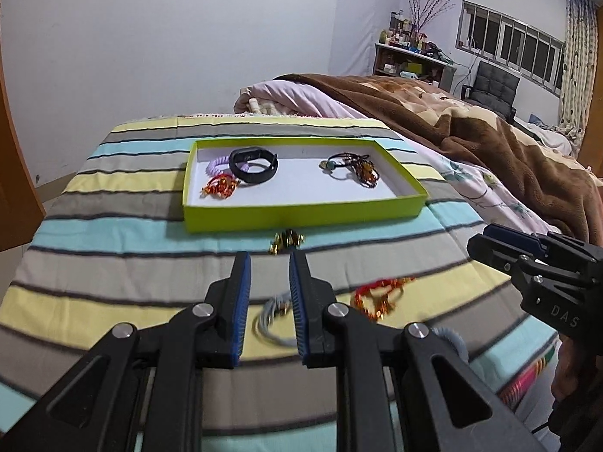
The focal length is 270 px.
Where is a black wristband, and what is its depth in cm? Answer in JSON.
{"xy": [242, 155], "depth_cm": 34.4}
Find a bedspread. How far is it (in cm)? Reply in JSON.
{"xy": [112, 254], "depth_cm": 21.7}
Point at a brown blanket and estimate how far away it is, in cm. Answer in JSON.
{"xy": [473, 139], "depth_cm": 59.0}
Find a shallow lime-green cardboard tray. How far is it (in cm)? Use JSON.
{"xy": [256, 217], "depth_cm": 25.1}
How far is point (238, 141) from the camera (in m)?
0.366
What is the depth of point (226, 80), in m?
1.415
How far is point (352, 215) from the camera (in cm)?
27.1
